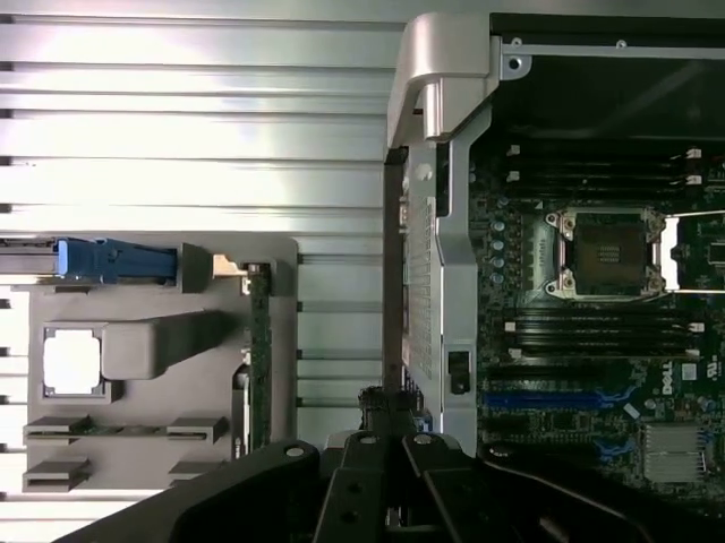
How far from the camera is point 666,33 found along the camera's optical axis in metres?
0.208

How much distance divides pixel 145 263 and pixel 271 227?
0.373 ft

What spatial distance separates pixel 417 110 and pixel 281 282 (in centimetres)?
16.8

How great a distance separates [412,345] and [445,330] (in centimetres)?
9.5

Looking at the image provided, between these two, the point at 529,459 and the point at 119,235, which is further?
the point at 119,235

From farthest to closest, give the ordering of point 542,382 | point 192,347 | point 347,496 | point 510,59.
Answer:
1. point 542,382
2. point 192,347
3. point 510,59
4. point 347,496

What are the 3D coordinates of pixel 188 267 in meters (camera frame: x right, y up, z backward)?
(-0.131, 0.007, -0.337)

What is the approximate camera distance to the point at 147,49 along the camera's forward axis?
373mm

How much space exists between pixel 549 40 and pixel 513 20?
0.064 ft

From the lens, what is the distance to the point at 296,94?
0.373 metres

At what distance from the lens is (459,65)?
0.676 ft

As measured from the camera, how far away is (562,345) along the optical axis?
0.352m

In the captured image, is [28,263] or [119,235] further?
[119,235]

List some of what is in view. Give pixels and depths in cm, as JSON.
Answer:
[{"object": "gpu", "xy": [259, 338], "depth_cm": 30.3}]

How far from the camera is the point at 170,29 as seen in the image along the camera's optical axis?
37.3 cm

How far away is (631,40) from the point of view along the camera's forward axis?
0.683 ft

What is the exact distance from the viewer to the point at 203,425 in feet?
1.118

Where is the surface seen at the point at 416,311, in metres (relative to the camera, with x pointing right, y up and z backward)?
(0.035, -0.022, -0.288)
